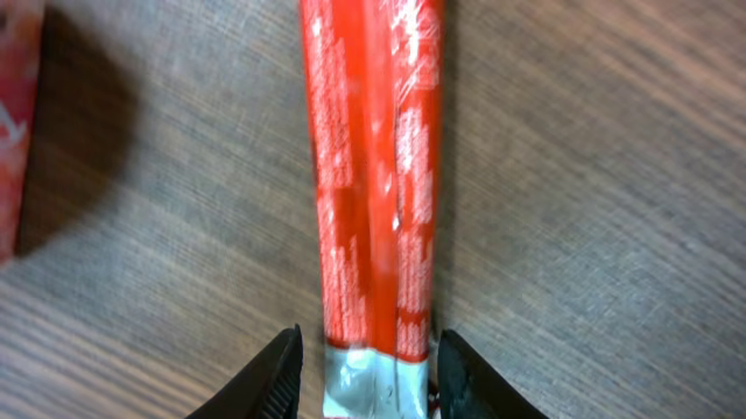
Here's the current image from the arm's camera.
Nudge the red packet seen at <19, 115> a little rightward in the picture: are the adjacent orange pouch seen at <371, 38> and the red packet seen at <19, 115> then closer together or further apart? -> closer together
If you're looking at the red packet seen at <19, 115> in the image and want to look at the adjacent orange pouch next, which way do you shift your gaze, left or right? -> right
